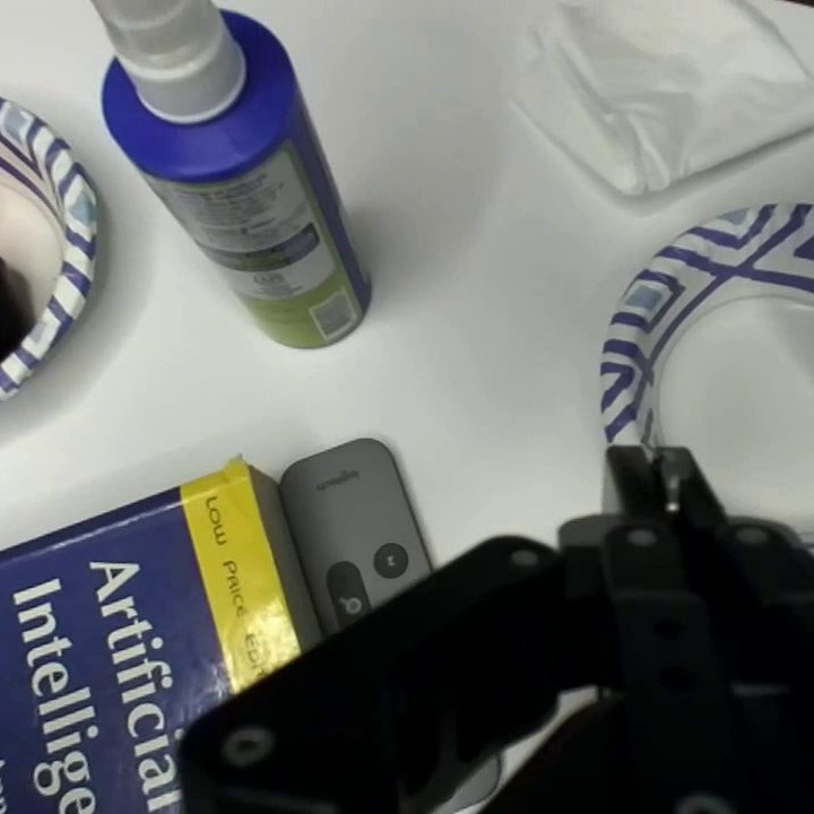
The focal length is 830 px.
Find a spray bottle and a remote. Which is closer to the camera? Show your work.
Spray bottle: pixel (205, 114), depth ~ 20.9 cm
Remote: pixel (346, 499), depth ~ 31.9 cm
Depths: 20.9 < 31.9
Answer: spray bottle
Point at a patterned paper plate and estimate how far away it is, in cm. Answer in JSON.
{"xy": [813, 391], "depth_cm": 33.4}
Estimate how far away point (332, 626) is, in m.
0.306
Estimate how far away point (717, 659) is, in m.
0.093
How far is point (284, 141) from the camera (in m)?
0.220
